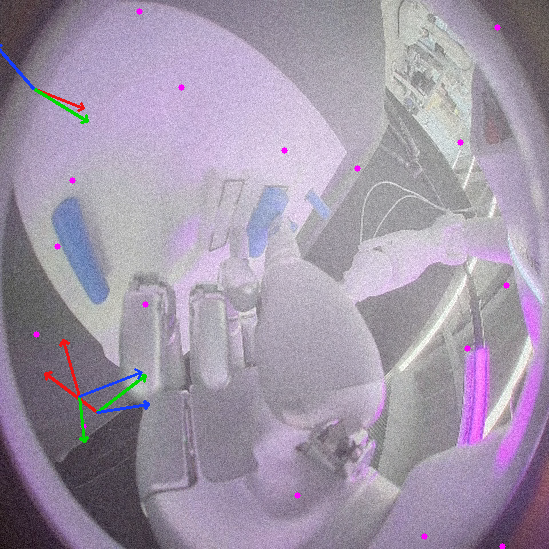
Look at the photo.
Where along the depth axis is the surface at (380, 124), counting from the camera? It's roughly 296 millimetres from the lens.
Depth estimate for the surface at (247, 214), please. Its depth is about 130 millimetres.
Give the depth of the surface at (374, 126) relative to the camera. The surface at (374, 126) sits about 269 millimetres away.
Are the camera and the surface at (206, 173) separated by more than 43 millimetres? Yes.
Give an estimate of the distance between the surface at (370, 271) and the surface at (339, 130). 229 millimetres
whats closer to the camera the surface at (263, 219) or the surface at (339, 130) The surface at (263, 219), it seems.
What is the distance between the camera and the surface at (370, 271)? 286 millimetres or so.
